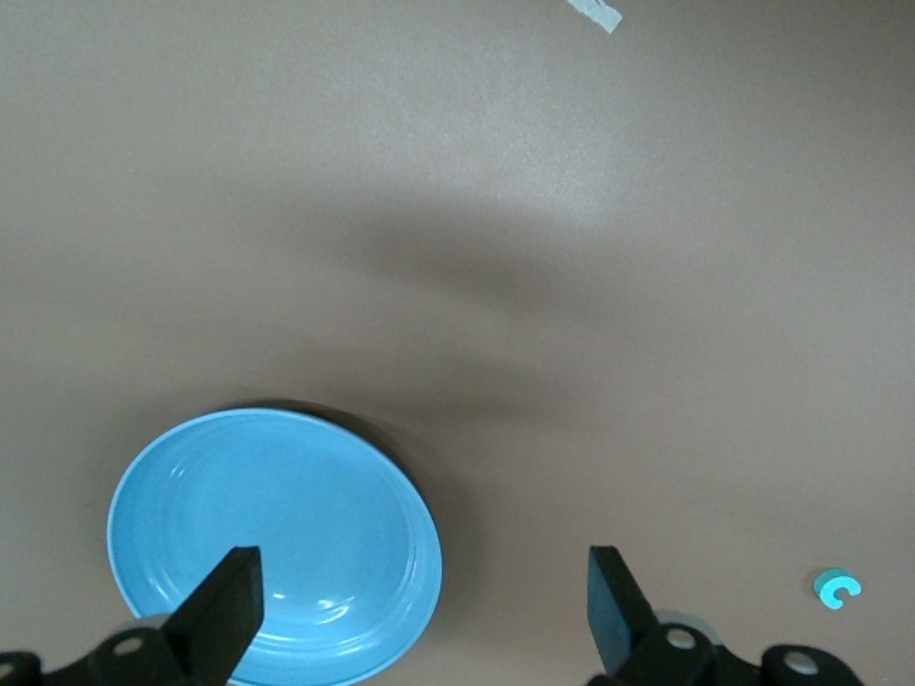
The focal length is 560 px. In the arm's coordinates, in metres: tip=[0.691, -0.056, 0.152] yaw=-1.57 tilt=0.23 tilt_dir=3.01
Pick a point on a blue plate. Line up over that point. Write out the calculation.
Blue plate: at (290, 485)
Going straight down, the gripper lands at: (451, 369)
Offset right in the image ≈ -0.099 m
Offset up in the image ≈ -0.070 m
Image right, in the arm's axes = (cos(yaw), sin(yaw)) = (cos(-1.57), sin(-1.57)) = (0.001, -1.000)
Image up, in the arm's axes = (-sin(yaw), cos(yaw)) = (1.000, 0.001)
Move = offset right × image right + offset up × image up = -0.099 × (0.001, -1.000) + (-0.070) × (1.000, 0.001) = (-0.070, 0.099) m
Target = tip + move = (0.691, -0.056) + (-0.070, 0.099) = (0.621, 0.043) m
Length of the move = √((-0.070)² + 0.099²) = 0.121 m
Already lined up (within 0.02 m)? 0.121 ≥ 0.02, so no
